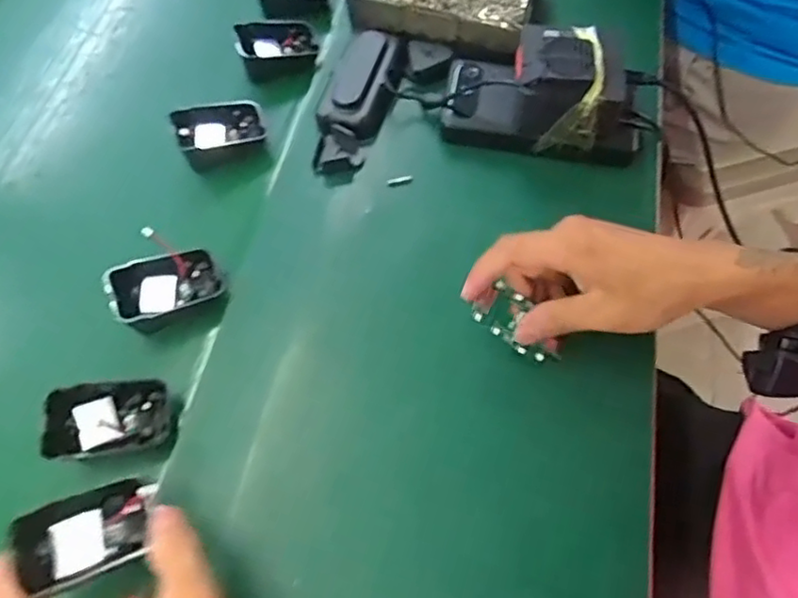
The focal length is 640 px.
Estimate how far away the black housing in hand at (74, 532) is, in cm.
33.7
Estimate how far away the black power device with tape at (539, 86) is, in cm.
49.3
